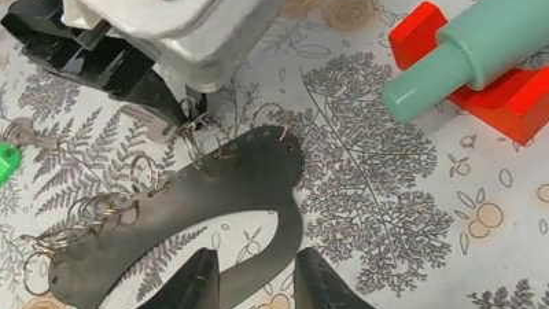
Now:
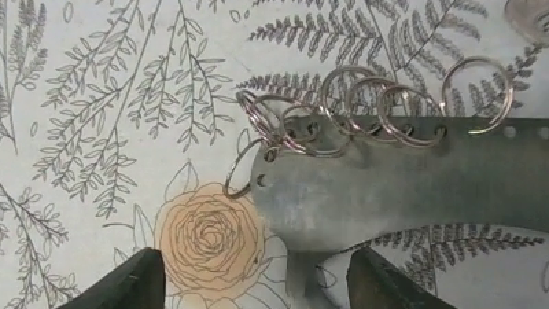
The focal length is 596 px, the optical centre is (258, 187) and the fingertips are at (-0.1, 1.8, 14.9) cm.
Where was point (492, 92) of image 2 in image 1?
[158, 173]
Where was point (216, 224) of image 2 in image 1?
out of view
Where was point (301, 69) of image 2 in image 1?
[64, 216]
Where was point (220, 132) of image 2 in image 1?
[30, 271]
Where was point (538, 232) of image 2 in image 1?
[202, 223]
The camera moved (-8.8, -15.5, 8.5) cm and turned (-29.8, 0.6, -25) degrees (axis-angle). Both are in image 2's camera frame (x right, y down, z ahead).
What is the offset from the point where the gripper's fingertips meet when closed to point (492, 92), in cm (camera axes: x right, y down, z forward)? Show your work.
Same point in image 1: (158, 173)
Lens distortion: small
Without the rotation = (158, 173) rotated by (29.8, -0.6, 25) degrees = (227, -217)
Parallax in y = -217 - 92 = -309 px
Pixels from centre = -217 - 187 = -404 px
Depth = (focal length × move down - pixels from centre × move ahead) / parallax = (596 × (-15.5) - (-404) × 8.5) / (-309) = (-9238 - (-3434)) / (-309) = -5804 / (-309) = 18.8 cm
Right of the camera = (x - centre x) × depth / focal length = (492 - 258) × 18.8 / 596 = 7.4 cm
Down from the camera = (y - centre y) × depth / focal length = (92 - 187) × 18.8 / 596 = -3.0 cm
Offset = (right, down, depth) - fingertips = (7.4, -3.0, 18.8) - (-0.1, 1.8, 14.9) = (7.5, -4.8, 3.9) cm
Between the fingers? no
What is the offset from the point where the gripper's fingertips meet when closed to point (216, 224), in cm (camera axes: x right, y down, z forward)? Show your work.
Same point in image 1: out of view, so can't triangulate
Estimated depth ≈ 20.6 cm
Right of the camera = (x - centre x) × depth / focal length = (216 - 258) × 20.6 / 596 = -1.5 cm
Down from the camera = (y - centre y) × depth / focal length = (224 - 187) × 20.6 / 596 = 1.3 cm
Offset = (right, down, depth) - fingertips = (-1.5, 1.3, 20.6) - (-0.1, 1.8, 14.9) = (-1.4, -0.5, 5.7) cm
Between the fingers? no
